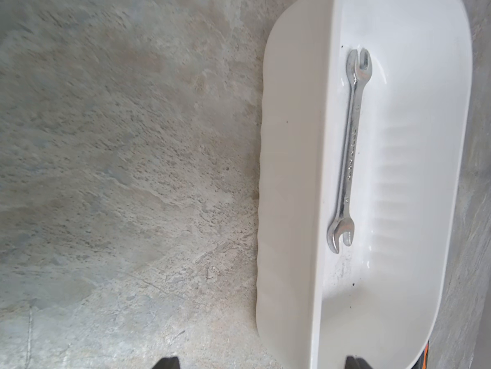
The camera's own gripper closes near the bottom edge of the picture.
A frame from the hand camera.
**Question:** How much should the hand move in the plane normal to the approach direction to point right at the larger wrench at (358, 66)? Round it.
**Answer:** The sideways and vertical offset from the gripper's axis to the larger wrench at (358, 66) is 7 cm right and 8 cm up.

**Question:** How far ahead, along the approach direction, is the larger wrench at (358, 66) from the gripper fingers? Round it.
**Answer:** The approach-axis offset between the TCP and the larger wrench at (358, 66) is 16 cm.

